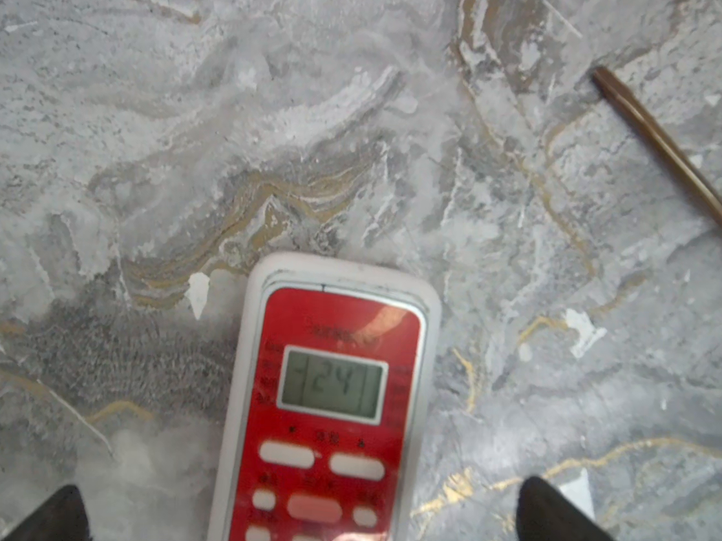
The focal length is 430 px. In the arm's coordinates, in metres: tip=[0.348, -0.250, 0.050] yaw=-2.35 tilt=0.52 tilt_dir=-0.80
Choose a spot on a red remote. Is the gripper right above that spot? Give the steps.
Red remote: at (323, 463)
Spot straight below the gripper: (294, 465)
Offset right in the image ≈ 0.008 m
Offset up in the image ≈ 0.001 m
Image right, in the arm's axes = (cos(yaw), sin(yaw)) = (cos(-2.35), sin(-2.35)) = (-0.703, -0.711)
Image up, in the arm's axes = (-sin(yaw), cos(yaw)) = (0.711, -0.703)
Move = offset right * image right + offset up * image up = 0.008 * (-0.703, -0.711) + 0.001 * (0.711, -0.703) = (-0.005, -0.006) m
Goal = tip + move = (0.348, -0.250) + (-0.005, -0.006) = (0.343, -0.256) m
Distance to move = sqrt((-0.005)^2 + (-0.006)^2) = 0.008 m
Lined up (within 0.02 m)? 0.008 < 0.02, so yes
